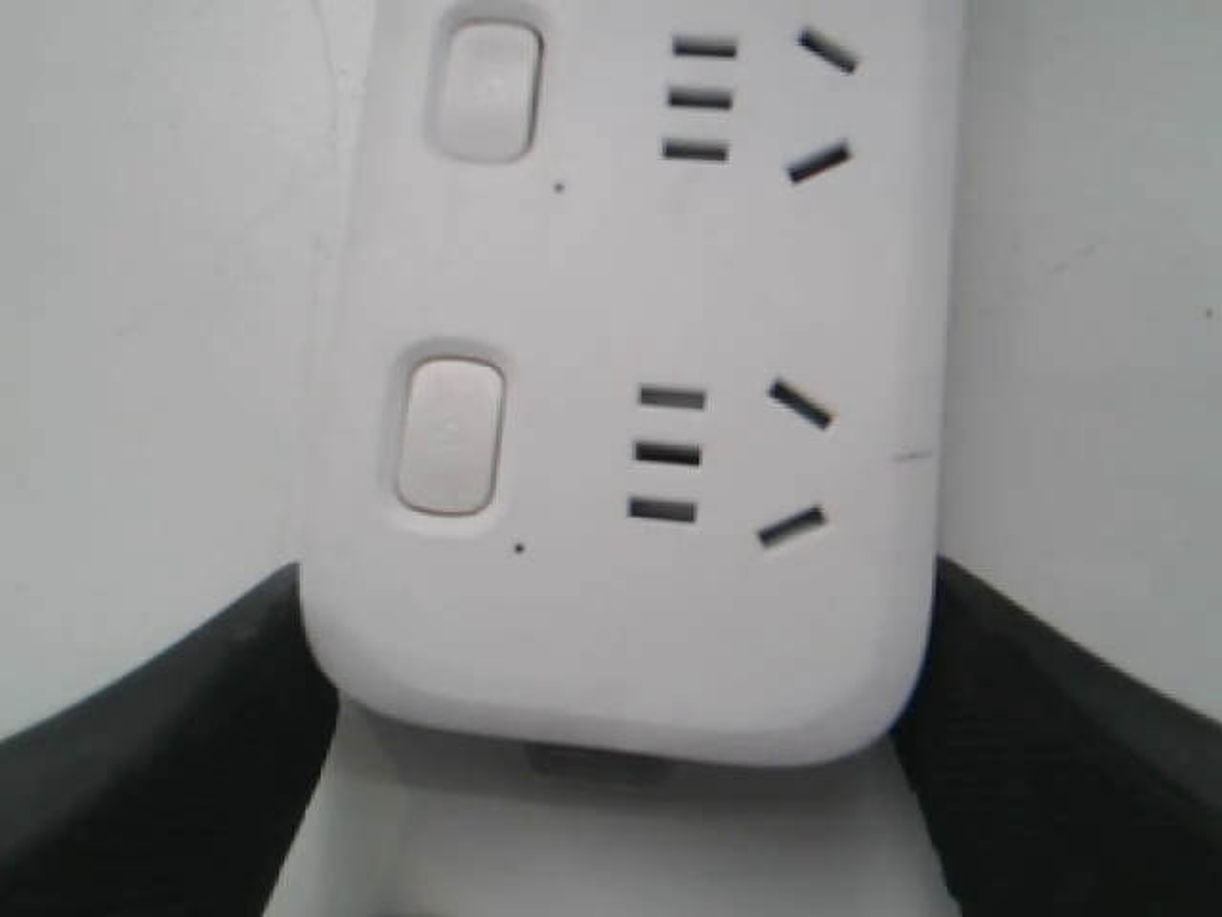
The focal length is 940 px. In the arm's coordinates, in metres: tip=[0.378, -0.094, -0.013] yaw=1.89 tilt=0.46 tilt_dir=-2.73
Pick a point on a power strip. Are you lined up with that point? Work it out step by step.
Power strip: at (631, 631)
Where the gripper would land: (620, 666)
Error right in the picture ≈ 0.002 m
Error up in the picture ≈ 0.008 m
Picture right, in the arm's axes = (cos(yaw), sin(yaw)) = (cos(1.89), sin(1.89)) = (-0.314, 0.949)
Picture up, in the arm's axes = (-sin(yaw), cos(yaw)) = (-0.949, -0.314)
Move = error right · picture right + error up · picture up = 0.002 · (-0.314, 0.949) + 0.008 · (-0.949, -0.314) = (-0.008, -0.001) m
New position = tip + move = (0.378, -0.094) + (-0.008, -0.001) = (0.370, -0.095) m
Distance to move = √((-0.008)² + (-0.001)²) = 0.008 m
Lined up (within 0.02 m)? 0.008 < 0.02, so yes
